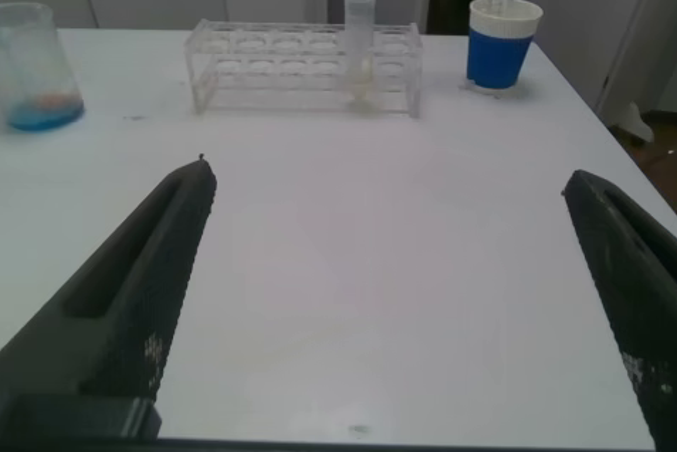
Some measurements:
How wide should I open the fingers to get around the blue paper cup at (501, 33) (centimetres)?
6.2
